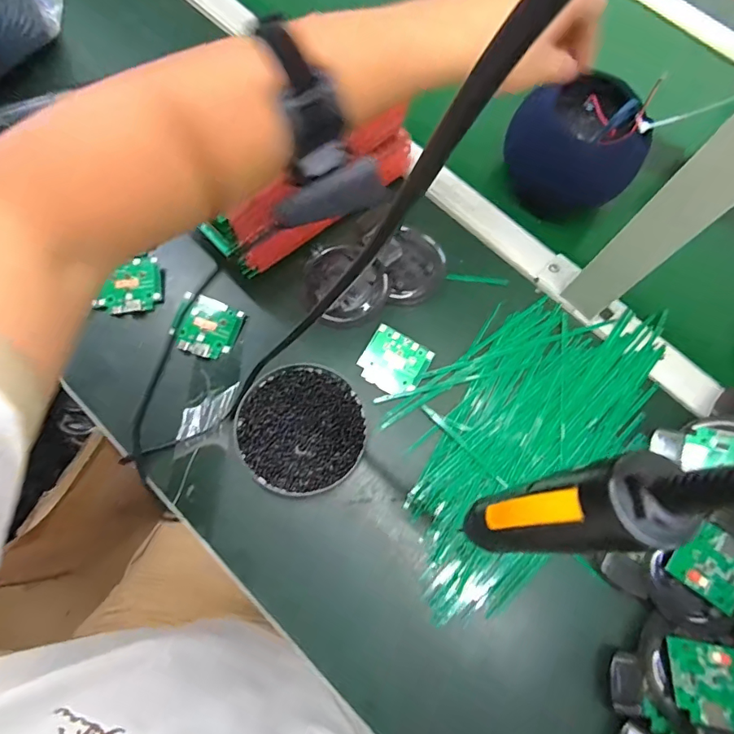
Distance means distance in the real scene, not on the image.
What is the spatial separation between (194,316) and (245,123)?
0.243m

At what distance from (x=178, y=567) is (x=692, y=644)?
0.516 metres

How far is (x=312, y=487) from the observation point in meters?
0.390

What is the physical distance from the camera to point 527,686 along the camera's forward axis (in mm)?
380

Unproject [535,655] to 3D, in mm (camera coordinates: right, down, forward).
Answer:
(141, 240, 385)

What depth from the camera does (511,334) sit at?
0.459 meters

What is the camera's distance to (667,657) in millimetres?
353

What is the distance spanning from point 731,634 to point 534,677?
0.157 meters

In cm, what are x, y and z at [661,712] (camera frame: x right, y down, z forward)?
(22.4, 26.3, 35.2)

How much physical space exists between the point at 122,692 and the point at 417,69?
37.9cm

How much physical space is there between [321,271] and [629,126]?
1.065 feet

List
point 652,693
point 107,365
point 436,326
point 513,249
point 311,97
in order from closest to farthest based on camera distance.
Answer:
point 311,97, point 652,693, point 107,365, point 513,249, point 436,326

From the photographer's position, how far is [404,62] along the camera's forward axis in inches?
10.05

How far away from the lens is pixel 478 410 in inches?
16.97

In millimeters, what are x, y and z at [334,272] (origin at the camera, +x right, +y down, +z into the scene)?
(-33, -94, 460)

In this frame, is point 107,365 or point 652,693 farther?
point 107,365

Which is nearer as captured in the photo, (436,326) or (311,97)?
(311,97)

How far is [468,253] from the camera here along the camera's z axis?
582 mm

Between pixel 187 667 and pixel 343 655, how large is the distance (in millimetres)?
128

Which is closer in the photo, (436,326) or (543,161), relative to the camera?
(543,161)

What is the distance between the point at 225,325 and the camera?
0.445 m

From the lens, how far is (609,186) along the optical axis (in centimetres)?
47.2

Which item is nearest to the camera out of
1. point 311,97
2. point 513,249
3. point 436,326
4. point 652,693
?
point 311,97
